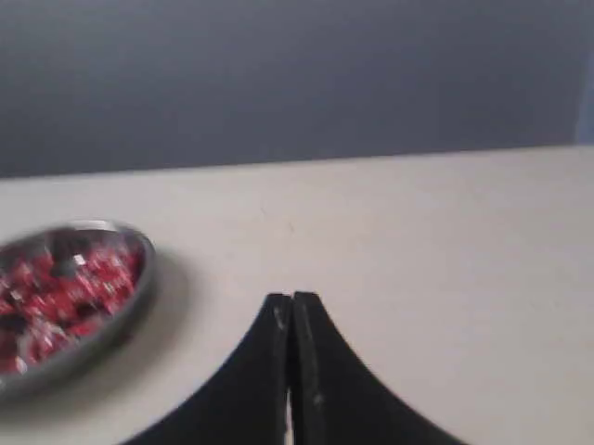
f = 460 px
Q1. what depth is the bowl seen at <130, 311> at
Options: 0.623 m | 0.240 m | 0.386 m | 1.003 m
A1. 0.386 m

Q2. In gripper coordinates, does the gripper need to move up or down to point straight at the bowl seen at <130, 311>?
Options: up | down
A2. down

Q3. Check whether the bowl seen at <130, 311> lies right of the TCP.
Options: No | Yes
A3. No

